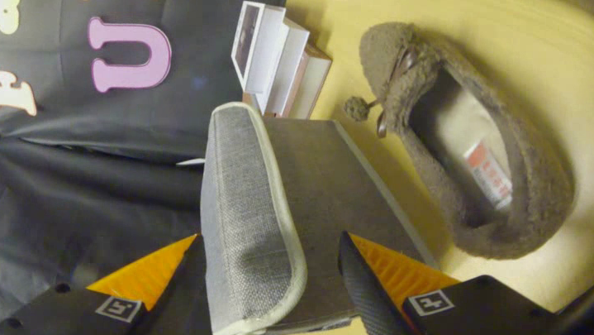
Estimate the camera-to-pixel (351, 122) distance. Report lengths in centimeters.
36.0
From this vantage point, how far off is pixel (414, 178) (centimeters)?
27.0
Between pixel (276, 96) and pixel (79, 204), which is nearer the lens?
pixel (276, 96)
